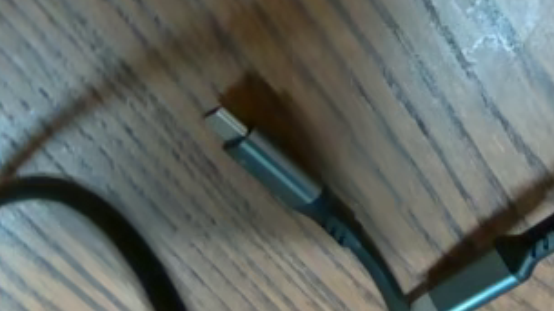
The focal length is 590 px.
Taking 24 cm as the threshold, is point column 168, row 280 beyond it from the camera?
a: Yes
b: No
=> b
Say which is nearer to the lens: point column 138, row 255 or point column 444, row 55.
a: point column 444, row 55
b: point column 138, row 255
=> a
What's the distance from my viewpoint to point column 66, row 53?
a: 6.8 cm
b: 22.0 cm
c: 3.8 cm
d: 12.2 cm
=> d
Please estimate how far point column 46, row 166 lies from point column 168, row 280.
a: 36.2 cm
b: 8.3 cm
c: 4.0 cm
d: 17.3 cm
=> c
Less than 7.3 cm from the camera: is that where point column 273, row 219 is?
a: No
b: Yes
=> a
